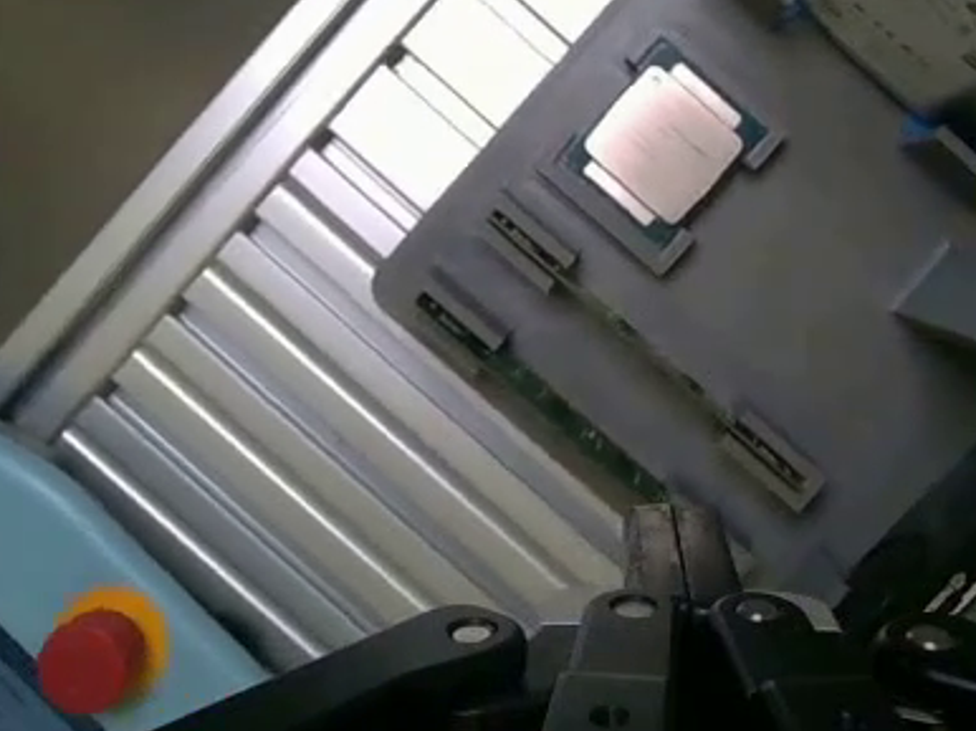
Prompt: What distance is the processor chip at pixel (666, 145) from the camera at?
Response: 0.331m

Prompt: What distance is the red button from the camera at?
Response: 0.303m

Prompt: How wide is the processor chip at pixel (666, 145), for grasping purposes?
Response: 0.049m

